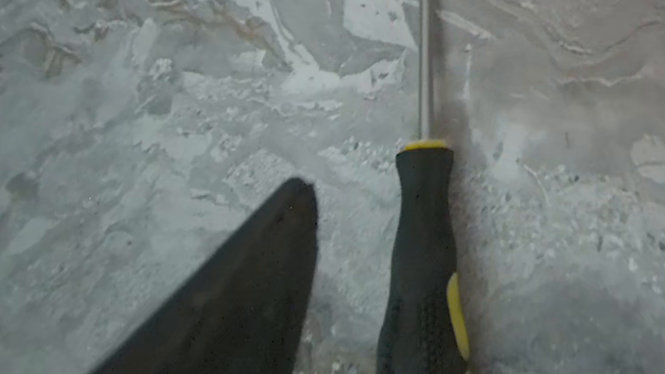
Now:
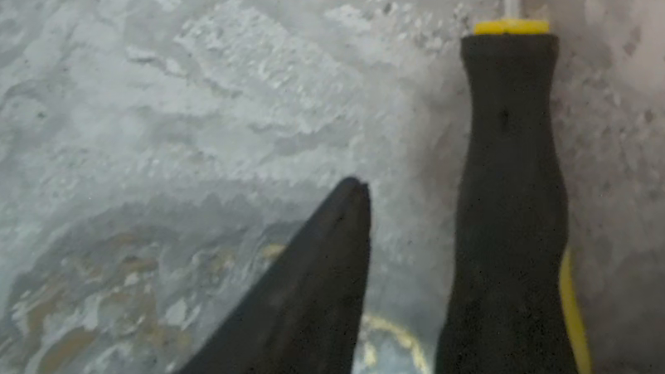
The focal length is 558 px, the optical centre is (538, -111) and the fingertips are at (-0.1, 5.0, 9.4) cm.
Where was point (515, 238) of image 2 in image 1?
[420, 260]
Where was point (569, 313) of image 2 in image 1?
[454, 312]
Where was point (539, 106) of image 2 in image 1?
[439, 190]
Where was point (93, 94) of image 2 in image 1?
[166, 223]
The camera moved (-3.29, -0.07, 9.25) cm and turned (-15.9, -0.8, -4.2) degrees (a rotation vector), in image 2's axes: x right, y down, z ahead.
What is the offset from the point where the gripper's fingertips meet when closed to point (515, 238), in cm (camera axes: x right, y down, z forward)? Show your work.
In image 1: (420, 260)
Lens distortion: small, but non-square pixels can throw off triangulation
Depth ≈ 8.7 cm
Right of the camera ≈ -0.4 cm
Down from the camera ≈ 5.1 cm
Offset = (right, down, depth) − fingertips = (-0.4, 5.1, 8.7) − (-0.1, 5.0, 9.4) = (-0.3, 0.1, -0.7) cm
Between the fingers? yes
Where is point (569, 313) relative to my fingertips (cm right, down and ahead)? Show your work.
In image 1: (454, 312)
Lens distortion: small
Without the rotation = (454, 312) rotated by (15.9, 0.8, 4.2) degrees = (452, 100)
Parallax in y = 100 − 313 = -213 px
Pixels from centre = 100 − (-111) = 211 px
Depth = (focal length × move down − pixels from centre × move ahead) / parallax = (558 × (-0.07) − 211 × 9.25) / (-213) = (-39.06 − 1951.75) / (-213) = -1990.81 / (-213) = 9.3 cm
Right of the camera ≈ 0.5 cm
Down from the camera ≈ 6.7 cm
Offset = (right, down, depth) − fingertips = (0.5, 6.7, 9.3) − (-0.1, 5.0, 9.4) = (0.6, 1.7, -0.1) cm
Between the fingers? maybe
